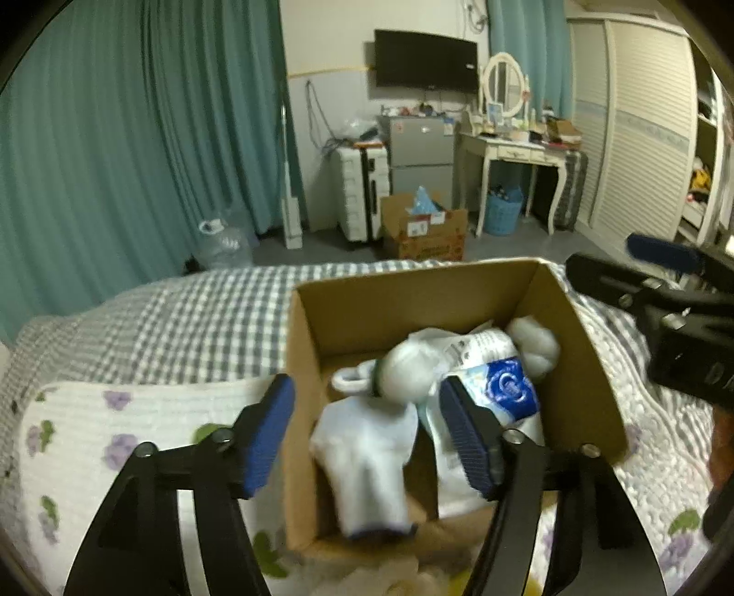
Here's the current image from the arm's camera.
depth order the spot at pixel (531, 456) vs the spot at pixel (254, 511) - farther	The spot at pixel (254, 511).
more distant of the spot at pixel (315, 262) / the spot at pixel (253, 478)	The spot at pixel (315, 262).
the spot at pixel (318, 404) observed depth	23 centimetres.
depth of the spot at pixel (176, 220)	159 centimetres.
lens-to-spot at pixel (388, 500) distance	13 centimetres.
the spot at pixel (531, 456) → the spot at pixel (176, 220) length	214 centimetres.
